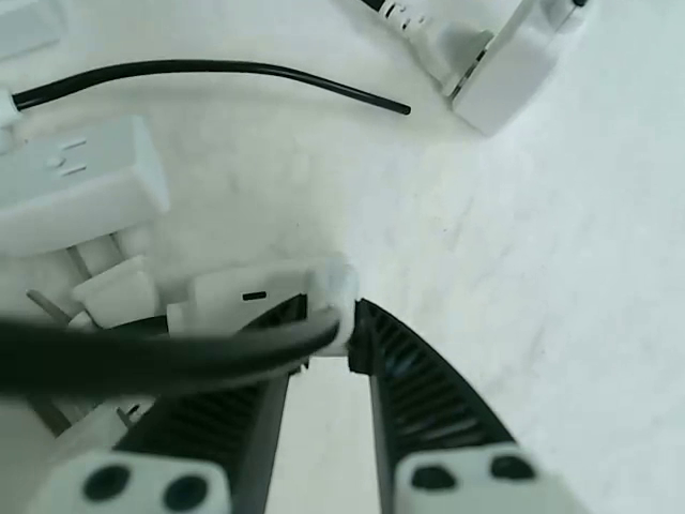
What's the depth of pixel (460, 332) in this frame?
Around 14.9 centimetres.
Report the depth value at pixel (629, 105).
16.0 centimetres or so.
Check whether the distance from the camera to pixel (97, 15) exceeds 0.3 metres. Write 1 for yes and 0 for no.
0
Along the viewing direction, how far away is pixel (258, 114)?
15.2 centimetres, roughly.
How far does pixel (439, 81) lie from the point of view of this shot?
That's 15.7 centimetres.
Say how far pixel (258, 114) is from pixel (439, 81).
Just about 5.9 centimetres.
